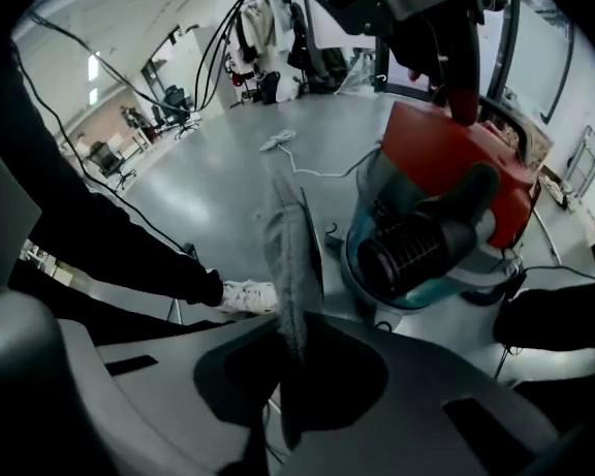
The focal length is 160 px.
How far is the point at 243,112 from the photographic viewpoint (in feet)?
5.792

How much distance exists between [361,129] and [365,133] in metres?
0.079

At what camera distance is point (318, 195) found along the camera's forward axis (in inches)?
26.60

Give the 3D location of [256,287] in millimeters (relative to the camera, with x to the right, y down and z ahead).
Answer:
(-118, 145, 438)

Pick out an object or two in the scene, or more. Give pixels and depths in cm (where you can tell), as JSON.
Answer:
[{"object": "vacuum cleaner", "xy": [457, 165]}, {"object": "white shoe", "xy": [246, 296], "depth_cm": 41.3}, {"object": "black ribbed hose socket", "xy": [415, 249]}]

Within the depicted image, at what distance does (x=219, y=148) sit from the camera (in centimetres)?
117.5

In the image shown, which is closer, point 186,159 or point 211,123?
point 186,159

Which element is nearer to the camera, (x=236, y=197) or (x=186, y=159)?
(x=236, y=197)

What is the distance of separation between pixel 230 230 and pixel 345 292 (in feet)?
1.715

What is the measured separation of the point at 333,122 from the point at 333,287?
1.285 m

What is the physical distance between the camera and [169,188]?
995mm

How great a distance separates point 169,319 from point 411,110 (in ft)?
2.781

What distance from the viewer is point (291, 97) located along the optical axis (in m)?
1.728

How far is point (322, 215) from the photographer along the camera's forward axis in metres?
0.618

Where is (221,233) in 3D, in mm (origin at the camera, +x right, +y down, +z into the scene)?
(-338, -18, 657)

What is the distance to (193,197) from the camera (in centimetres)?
84.8

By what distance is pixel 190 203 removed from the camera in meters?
0.822

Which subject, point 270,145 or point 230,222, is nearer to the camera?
point 230,222
